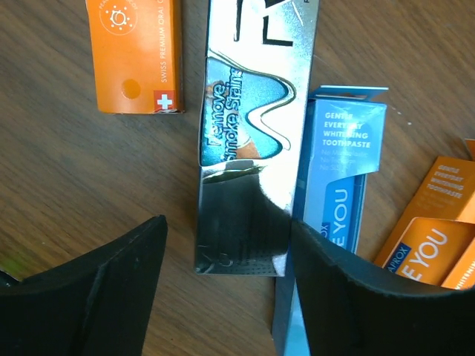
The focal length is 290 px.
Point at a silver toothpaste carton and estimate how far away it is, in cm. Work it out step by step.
Pixel: (261, 40)
Edges: (200, 132), (300, 139)
Size in pixels = √((300 - 200)² + (139 - 132)²) = 100 px
True size ≈ 4.6 cm
Depth = focal length × true size / size in pixels = 290 × 4.6 / 100 = 13.3 cm
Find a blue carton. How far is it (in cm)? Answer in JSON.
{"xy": [344, 131], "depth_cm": 14.5}
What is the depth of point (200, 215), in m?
0.141
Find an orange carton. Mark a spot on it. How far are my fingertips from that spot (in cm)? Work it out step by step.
Where the fingertips would meet: at (226, 228), depth ≈ 14.8 cm
Orange carton: at (136, 33), depth ≈ 12.8 cm
Forward = object depth - fingertip depth = 12.8 - 14.8 = -2.0 cm
Right of the fingertips ≈ -3.9 cm
Down from the fingertips ≈ -9.0 cm
Total distance = √(forward² + right² + down²) = √((-2.0)² + (-3.9)² + (-9.0)²) = 10.0 cm
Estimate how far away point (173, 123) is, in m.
0.168
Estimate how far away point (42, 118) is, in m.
0.162
